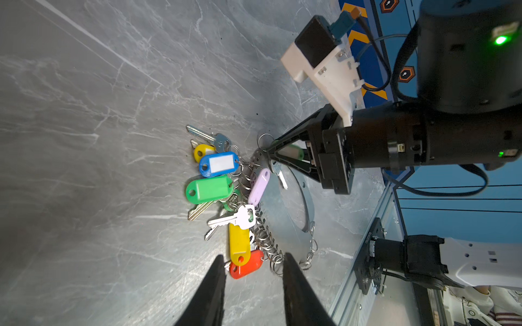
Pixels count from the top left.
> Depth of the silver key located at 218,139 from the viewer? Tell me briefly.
That's 209mm.
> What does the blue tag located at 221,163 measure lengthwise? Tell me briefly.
Looks like 44mm.
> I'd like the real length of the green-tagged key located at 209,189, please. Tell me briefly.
Around 47mm long.
